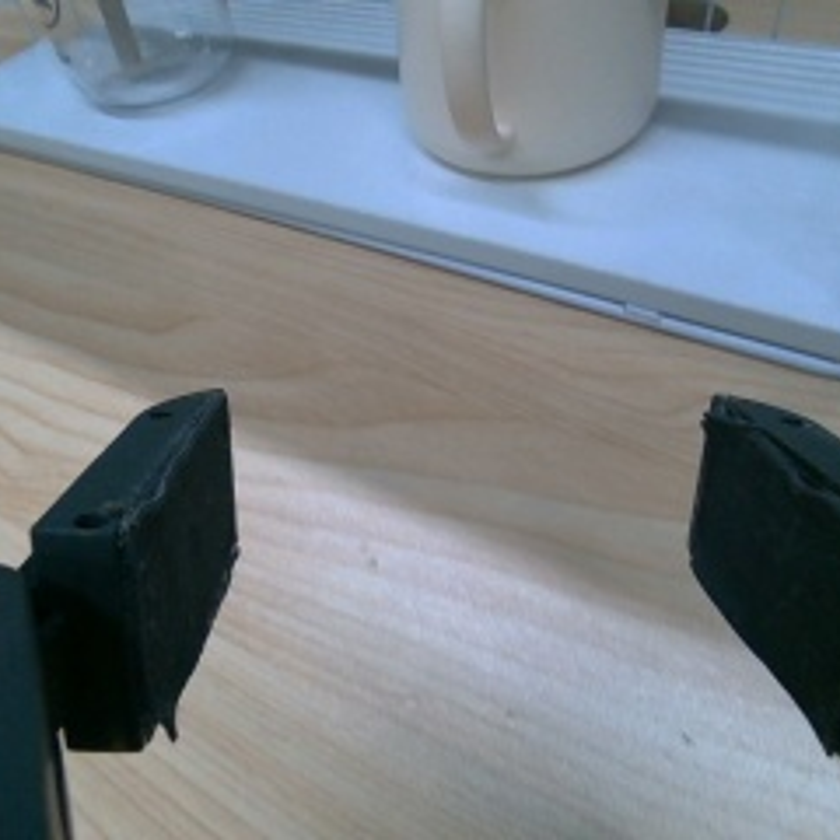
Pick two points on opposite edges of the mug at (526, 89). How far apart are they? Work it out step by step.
Real span ≈ 7.7 cm
Edges: (404, 89), (656, 89)
Span in the image = 656 - 404 = 252 px
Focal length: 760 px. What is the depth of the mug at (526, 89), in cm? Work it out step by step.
Depth = focal length · real span / span in the image = 760 · 7.7 / 252 = 23.2 cm
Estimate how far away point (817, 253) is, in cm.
20.5
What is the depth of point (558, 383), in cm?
20.7
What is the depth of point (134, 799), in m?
0.15
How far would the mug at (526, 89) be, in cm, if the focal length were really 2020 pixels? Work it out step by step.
Depth = focal length · real span / span in the image = 2020 · 7.7 / 252 = 61.7 cm
